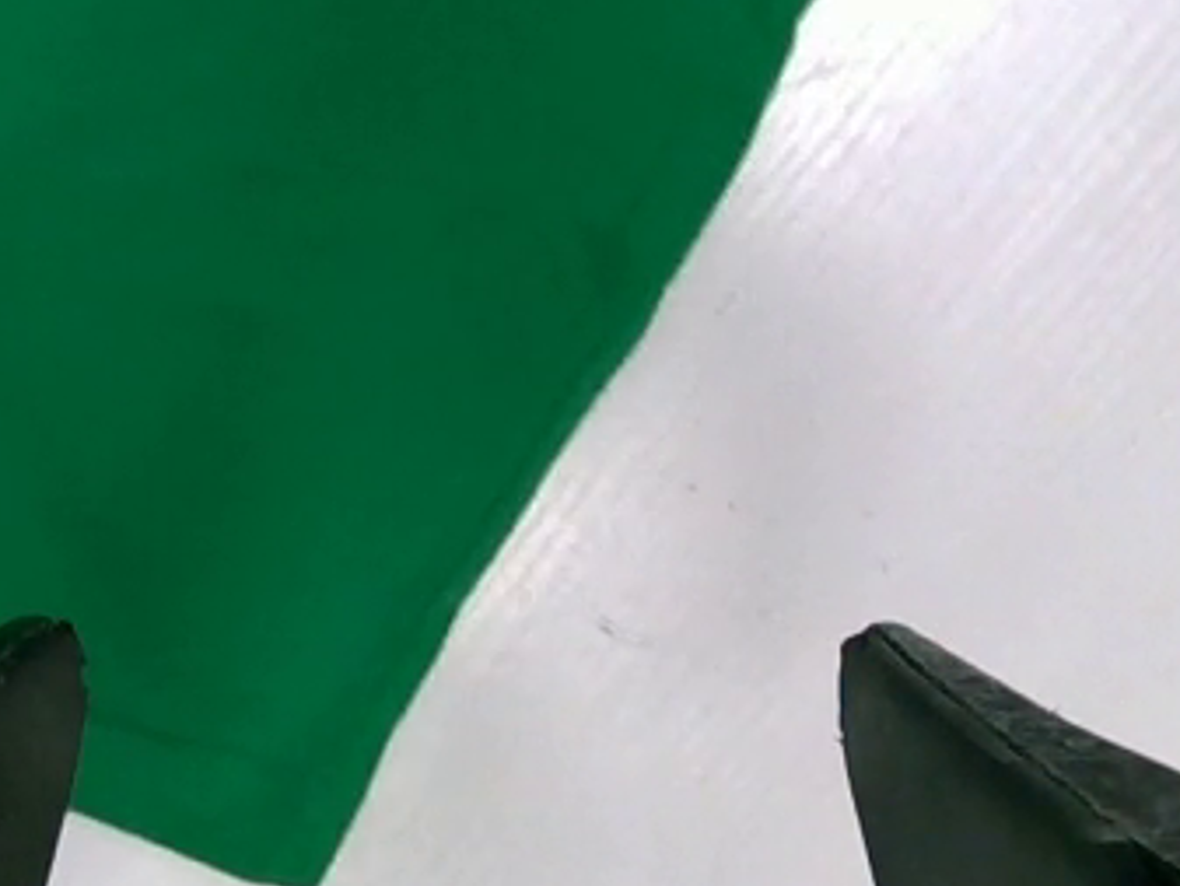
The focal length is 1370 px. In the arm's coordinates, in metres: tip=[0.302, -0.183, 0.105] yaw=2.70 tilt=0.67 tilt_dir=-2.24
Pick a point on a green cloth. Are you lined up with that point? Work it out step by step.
Green cloth: pixel (64, 120)
Spot straight below the gripper: (385, 457)
Gap right in the picture: about -0.049 m
Gap up in the picture: about 0.057 m
Picture right, in the arm's axes = (cos(yaw), sin(yaw)) = (cos(2.70), sin(2.70)) = (-0.904, 0.427)
Picture up, in the arm's axes = (-sin(yaw), cos(yaw)) = (-0.427, -0.904)
Move = gap right * picture right + gap up * picture up = -0.049 * (-0.904, 0.427) + 0.057 * (-0.427, -0.904) = (0.020, -0.072) m
Goal = tip + move = (0.302, -0.183) + (0.020, -0.072) = (0.322, -0.255) m
Length of the move = sqrt(0.020^2 + (-0.072)^2) = 0.075 m
Lined up (within 0.02 m)? 0.075 >= 0.02, so no
